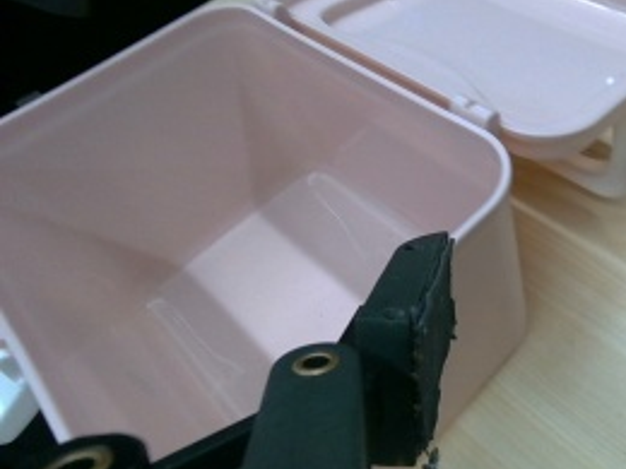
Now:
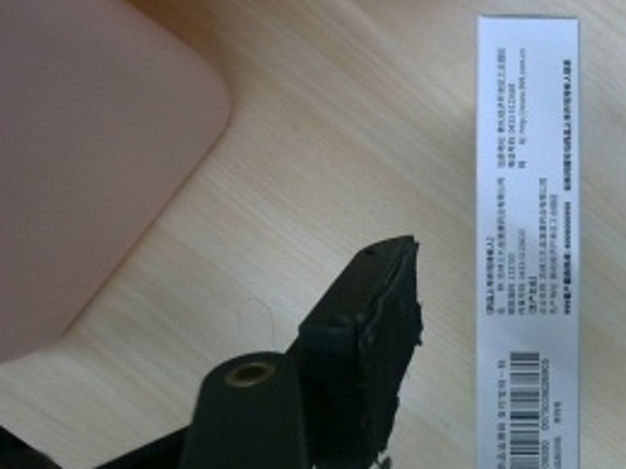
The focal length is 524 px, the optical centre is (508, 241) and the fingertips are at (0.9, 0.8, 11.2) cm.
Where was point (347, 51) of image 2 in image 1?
[610, 286]
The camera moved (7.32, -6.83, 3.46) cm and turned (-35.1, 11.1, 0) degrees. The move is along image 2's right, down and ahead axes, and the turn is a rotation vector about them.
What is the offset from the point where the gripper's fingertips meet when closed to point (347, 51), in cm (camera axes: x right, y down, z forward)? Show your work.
Same point in image 1: (610, 286)
Lens distortion: small
Without the rotation = (610, 286) rotated by (35.1, -11.1, 0) degrees = (511, -62)
Parallax in x = 511 - 347 = 164 px
Pixels from centre = 511 - 508 = 3 px
Depth = (focal length · move right - pixels from centre · move ahead) / parallax = (524 · 7.32 - 3 · 3.46) / 164 = (3835.68 - 10.38) / 164 = 3825.3 / 164 = 23.3 cm
Right of the camera = (x - centre x) · depth / focal length = (347 - 508) · 23.3 / 524 = -7.2 cm
Down from the camera = (y - centre y) · depth / focal length = (51 - 241) · 23.3 / 524 = -8.4 cm
From the fingertips = (right, down, depth) - fingertips = (-7.2, -8.4, 23.3) - (0.9, 0.8, 11.2) = (-8.1, -9.2, 12.1) cm
Is that point where the fingertips would close? no
